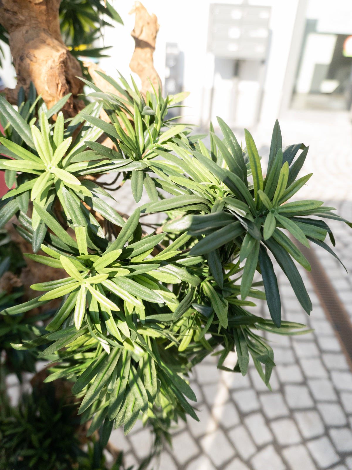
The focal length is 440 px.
- Before I go further, how long is the green leaf at 270,286? Report lengths in cm.
= 9.7
- Give me the direct distance from the light green leaf at 281,183 to the green leaf at 270,286. Report lengths in cm.
= 12.2
- Distance from camera: which is greater, the green leaf at 270,286 or the paving stone at 217,447?
= paving stone
- Could you tell me whether the paving stone at 217,447 would fit into a gap 21 cm wide? Return a boolean.
= true
